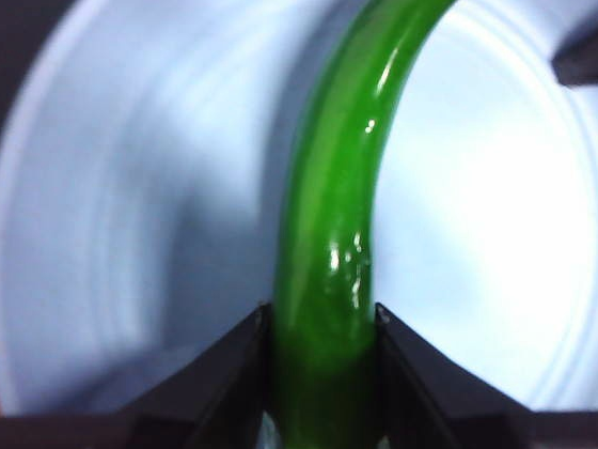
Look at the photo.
spatial distance the surface at (592, 195) to the surface at (172, 406) = 16.1 cm.
the pale blue plate @ (112, 179) range from camera = 13.1 cm.
lens-to-pepper @ (335, 222) distance = 11.1 cm.
the surface at (172, 406) distance from lens = 8.2 cm.
